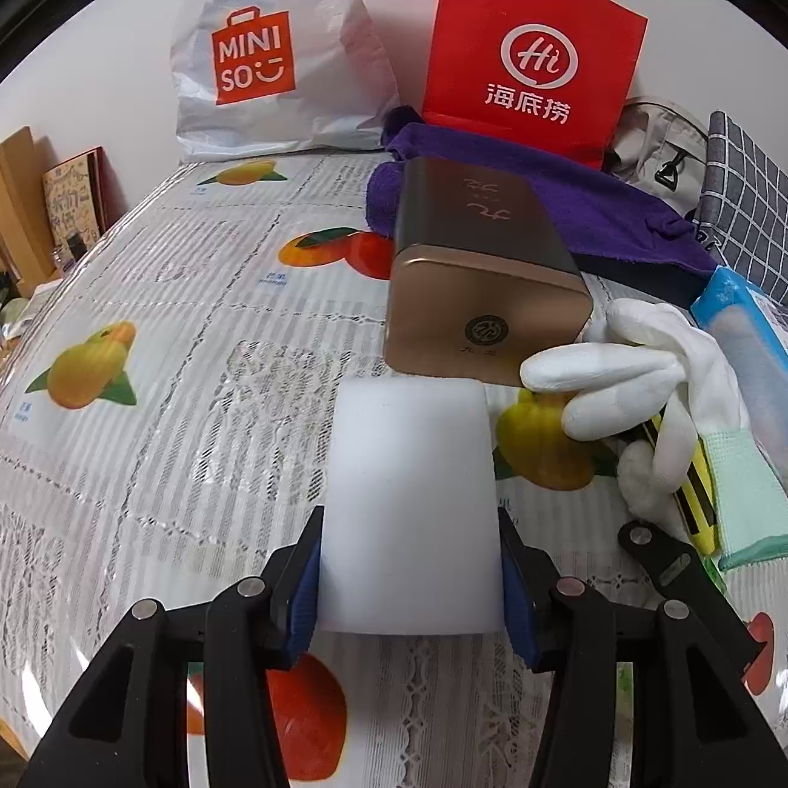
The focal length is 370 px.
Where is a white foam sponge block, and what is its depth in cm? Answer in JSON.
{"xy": [409, 497], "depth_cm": 9.9}
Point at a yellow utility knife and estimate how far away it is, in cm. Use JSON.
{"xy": [697, 491], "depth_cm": 12.1}
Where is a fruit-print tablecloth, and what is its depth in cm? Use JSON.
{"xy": [142, 424], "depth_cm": 13.8}
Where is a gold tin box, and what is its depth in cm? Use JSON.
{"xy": [476, 285], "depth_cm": 12.8}
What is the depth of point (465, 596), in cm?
8.7
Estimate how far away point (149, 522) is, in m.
0.117
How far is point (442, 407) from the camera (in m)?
0.115
